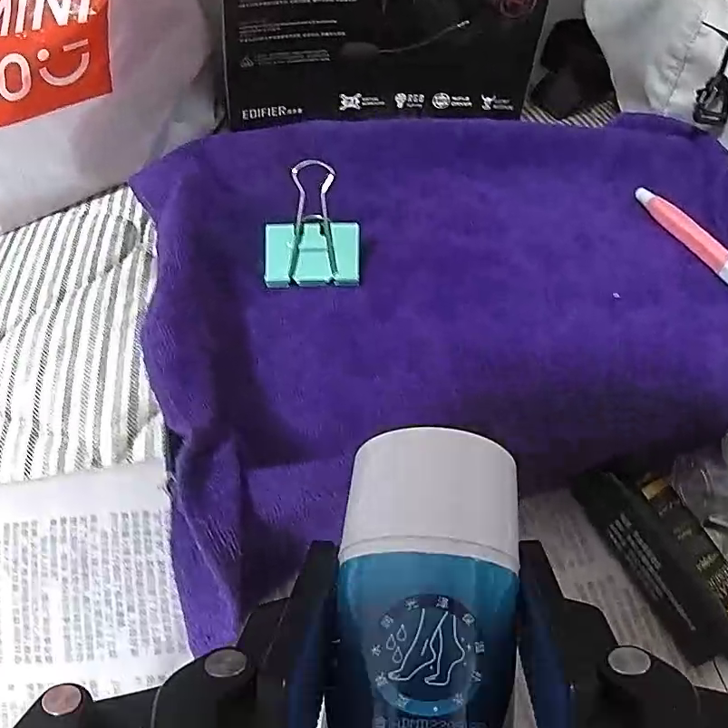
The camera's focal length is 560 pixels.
Which of the pale cap at (431, 492) or the teal binder clip could the wrist camera touch with a shorter straight move?

the pale cap

If arms enter from the left and right edges of the photo and the nearer arm always does the grasp, should the left arm take the purple towel at (498, 294)?

no

With y measured upward from the image's bottom edge, is the y of the teal binder clip greater than the y of the pale cap at (431, 492)?

yes

Would the teal binder clip need a longer hook than the pale cap at (431, 492) to pull it in to the camera?

yes

If you scanned the image starting at its right edge, which would you reach last, the teal binder clip or the pale cap at (431, 492)?

the teal binder clip

Sweeping your gaze up the frame from its lower edge, which would you notice first, the pale cap at (431, 492) or the teal binder clip?

the pale cap

